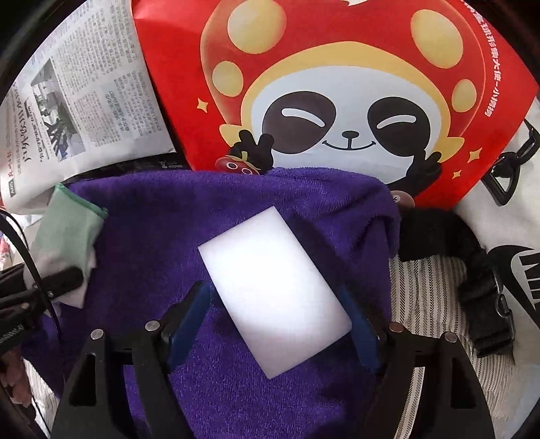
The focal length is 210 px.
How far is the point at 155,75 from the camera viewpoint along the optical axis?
3.13 inches

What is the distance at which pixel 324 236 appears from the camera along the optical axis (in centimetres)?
13.2

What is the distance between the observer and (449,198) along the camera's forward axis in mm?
120

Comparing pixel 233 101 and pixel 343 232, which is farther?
pixel 343 232

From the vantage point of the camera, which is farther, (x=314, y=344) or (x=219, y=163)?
(x=219, y=163)

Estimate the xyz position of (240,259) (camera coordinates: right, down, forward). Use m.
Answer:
(-0.017, 0.016, 0.106)

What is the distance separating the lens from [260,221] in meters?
0.115

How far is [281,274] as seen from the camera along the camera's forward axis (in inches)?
3.97

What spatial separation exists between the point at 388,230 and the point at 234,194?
0.320 ft

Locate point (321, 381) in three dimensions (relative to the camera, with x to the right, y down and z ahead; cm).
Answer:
(2.9, 9.2, 10.0)

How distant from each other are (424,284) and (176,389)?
0.197m

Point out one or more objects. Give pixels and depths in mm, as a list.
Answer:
- white sponge (273, 294): 97 mm
- red panda bag (338, 101): 83 mm

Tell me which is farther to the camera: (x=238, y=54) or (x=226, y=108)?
(x=226, y=108)

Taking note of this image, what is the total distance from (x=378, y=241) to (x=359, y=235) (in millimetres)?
13

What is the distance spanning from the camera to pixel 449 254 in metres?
0.134

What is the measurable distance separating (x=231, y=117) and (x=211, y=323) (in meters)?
0.124

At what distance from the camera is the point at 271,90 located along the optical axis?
85 millimetres

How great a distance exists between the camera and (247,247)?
0.355ft
